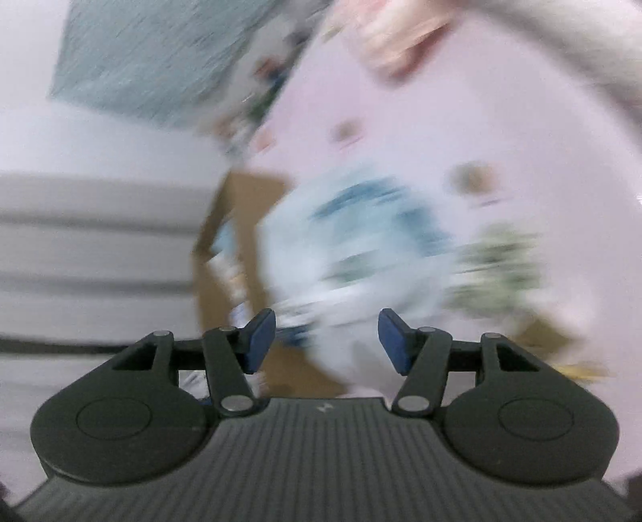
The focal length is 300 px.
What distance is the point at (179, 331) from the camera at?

Depth: 1596 mm.

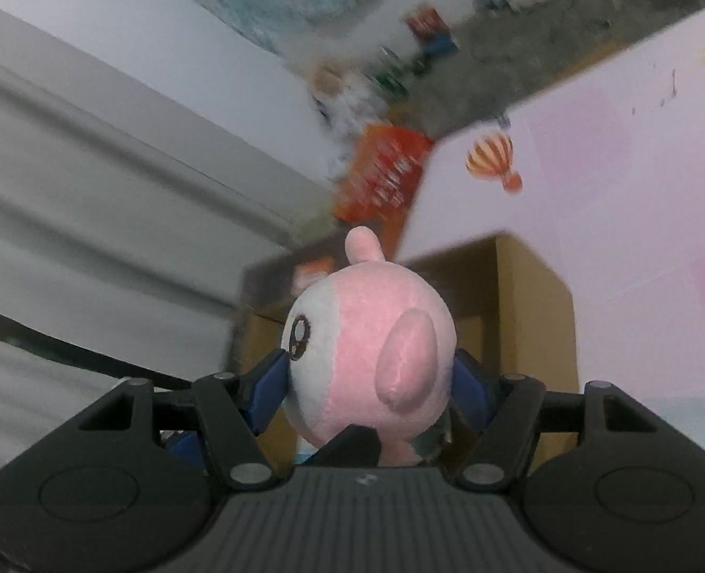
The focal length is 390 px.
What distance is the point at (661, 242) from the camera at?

Depth: 242 mm.

